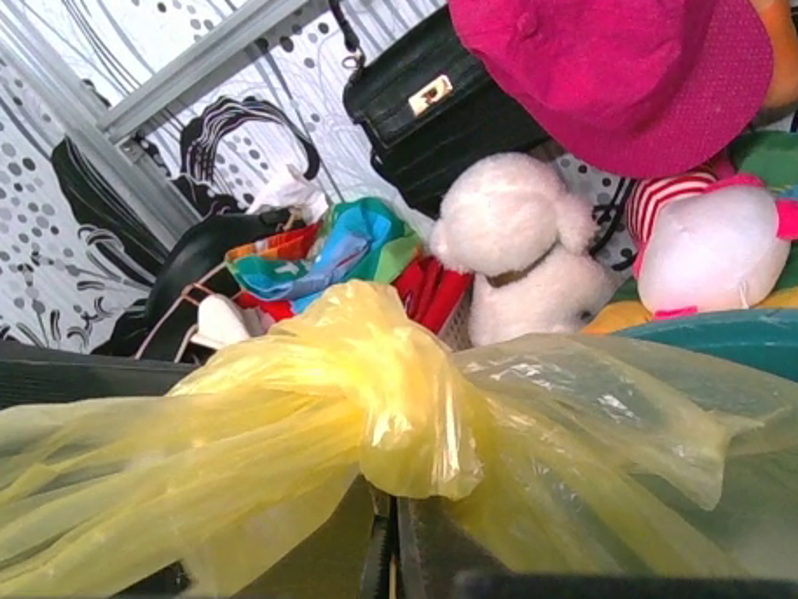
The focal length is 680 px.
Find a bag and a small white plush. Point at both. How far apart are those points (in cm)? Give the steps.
Bag: pixel (432, 112), depth ~ 60.3 cm
Small white plush: pixel (514, 229), depth ~ 59.7 cm
Difference in the image plane ~ 12.8 cm
Depth difference = 60.3 - 59.7 = 0.6 cm
Total distance = sqrt(difference in the image plane**2 + depth difference**2) = sqrt(12.8**2 + 0.6**2) = 12.8 cm
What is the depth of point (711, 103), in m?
0.50
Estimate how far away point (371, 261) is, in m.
0.73
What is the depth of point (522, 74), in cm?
47.5
